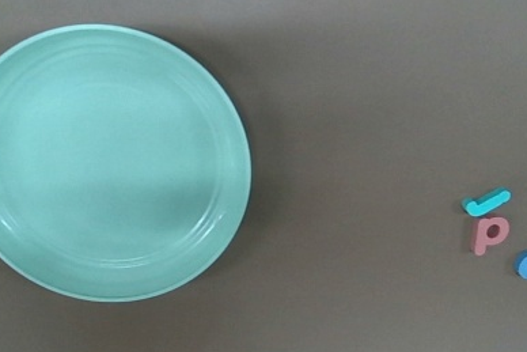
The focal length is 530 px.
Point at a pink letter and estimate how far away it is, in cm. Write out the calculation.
Position in the image: (491, 230)
Endpoints: (471, 235), (507, 235)
Size in pixels = 507 - 471 = 36 px
Physical size ≈ 2.8 cm
Depth = focal length * physical size / size in pixels = 530 * 2.8 / 36 = 41.2 cm
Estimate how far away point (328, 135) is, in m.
0.373
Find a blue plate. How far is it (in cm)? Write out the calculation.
Position in the image: (105, 165)
Endpoints: (103, 25), (103, 301)
Size in pixels = 301 - 25 = 276 px
Physical size ≈ 19.6 cm
Depth = focal length * physical size / size in pixels = 530 * 19.6 / 276 = 37.6 cm
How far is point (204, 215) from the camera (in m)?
0.386
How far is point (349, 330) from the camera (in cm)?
43.7
